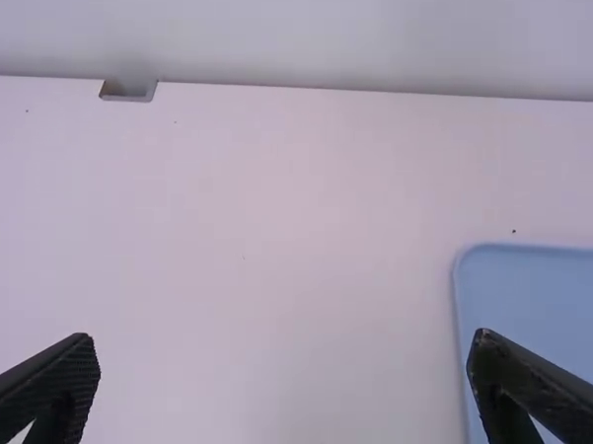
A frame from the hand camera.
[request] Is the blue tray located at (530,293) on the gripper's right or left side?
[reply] right
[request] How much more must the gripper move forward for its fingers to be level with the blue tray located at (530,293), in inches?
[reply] 7.6 in
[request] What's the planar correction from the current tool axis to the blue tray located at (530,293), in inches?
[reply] right 8.4 in, then down 5.2 in
